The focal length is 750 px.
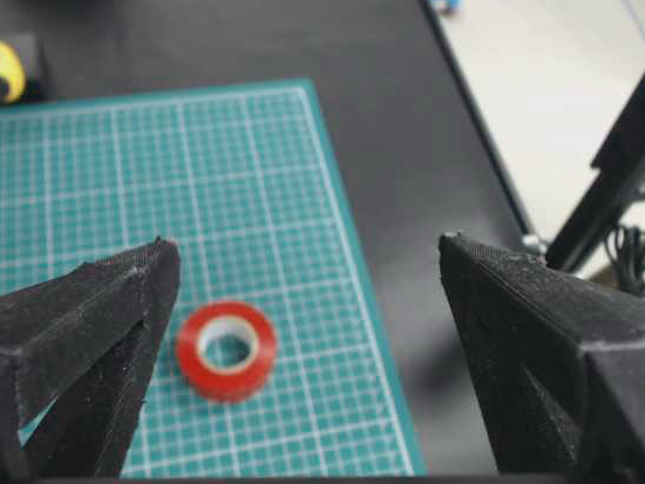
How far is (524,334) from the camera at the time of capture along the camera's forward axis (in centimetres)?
10.8

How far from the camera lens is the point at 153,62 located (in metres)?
0.624

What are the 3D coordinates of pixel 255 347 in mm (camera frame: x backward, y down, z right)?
(-469, 66, -42)

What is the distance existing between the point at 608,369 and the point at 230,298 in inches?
17.00

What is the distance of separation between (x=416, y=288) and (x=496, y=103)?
1.679m

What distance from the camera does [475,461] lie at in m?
0.462

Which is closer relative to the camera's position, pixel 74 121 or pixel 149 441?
pixel 149 441

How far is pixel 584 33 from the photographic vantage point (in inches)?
91.06

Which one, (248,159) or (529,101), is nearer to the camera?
(248,159)

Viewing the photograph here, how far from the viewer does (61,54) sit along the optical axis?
0.619 meters

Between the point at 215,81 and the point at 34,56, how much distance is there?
5.59 inches

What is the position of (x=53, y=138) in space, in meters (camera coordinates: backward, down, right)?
(-0.566, -0.079, -0.205)

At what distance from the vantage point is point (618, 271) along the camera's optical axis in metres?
0.486

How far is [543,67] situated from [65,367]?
7.470 feet

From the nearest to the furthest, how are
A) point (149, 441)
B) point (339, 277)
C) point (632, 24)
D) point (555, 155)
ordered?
point (149, 441) < point (339, 277) < point (555, 155) < point (632, 24)

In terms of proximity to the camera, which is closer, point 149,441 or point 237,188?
point 149,441

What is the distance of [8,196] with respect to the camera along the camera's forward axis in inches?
20.97

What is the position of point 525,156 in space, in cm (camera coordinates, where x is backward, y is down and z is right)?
(-199.3, -23.0, 54.6)

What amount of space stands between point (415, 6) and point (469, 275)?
2.004 feet

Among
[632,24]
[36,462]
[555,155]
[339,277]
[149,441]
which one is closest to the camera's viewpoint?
[36,462]

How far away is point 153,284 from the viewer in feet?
0.474

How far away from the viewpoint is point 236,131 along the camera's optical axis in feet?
1.929

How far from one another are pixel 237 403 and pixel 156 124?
0.787 ft
